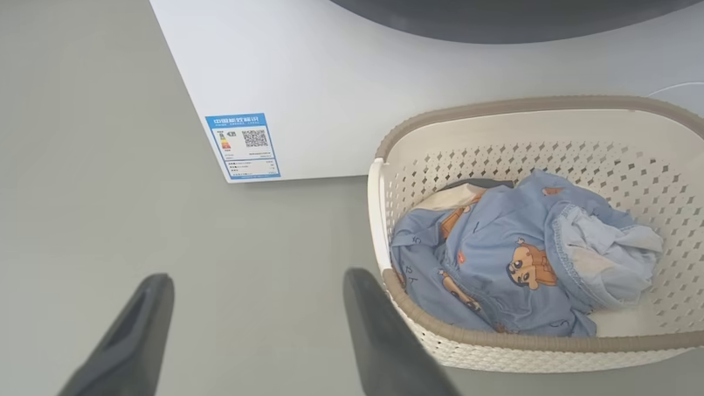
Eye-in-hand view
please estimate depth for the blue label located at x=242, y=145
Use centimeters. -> 48.4
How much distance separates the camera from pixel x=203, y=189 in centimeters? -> 56.0
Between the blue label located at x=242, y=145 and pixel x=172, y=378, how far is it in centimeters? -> 26.4
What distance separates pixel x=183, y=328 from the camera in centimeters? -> 45.5
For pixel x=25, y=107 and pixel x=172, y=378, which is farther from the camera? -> pixel x=25, y=107
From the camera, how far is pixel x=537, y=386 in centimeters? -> 41.8
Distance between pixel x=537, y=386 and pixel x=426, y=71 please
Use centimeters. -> 30.0
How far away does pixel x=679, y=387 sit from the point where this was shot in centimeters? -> 41.5
